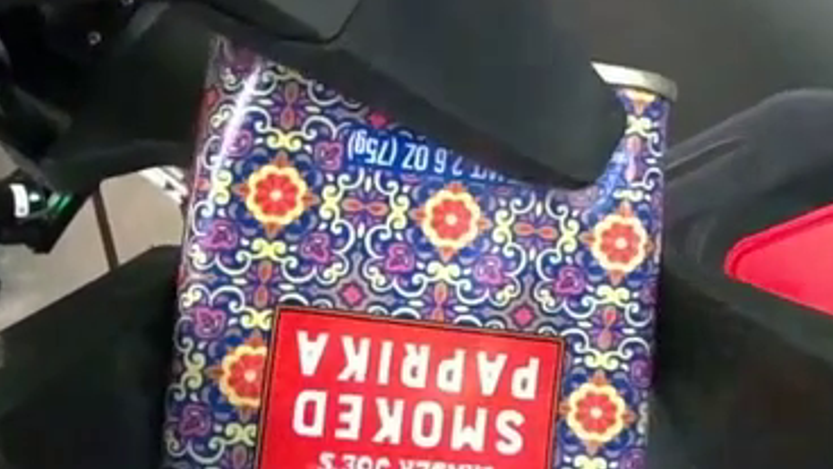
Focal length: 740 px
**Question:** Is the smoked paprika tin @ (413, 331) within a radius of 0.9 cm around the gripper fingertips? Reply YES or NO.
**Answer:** NO

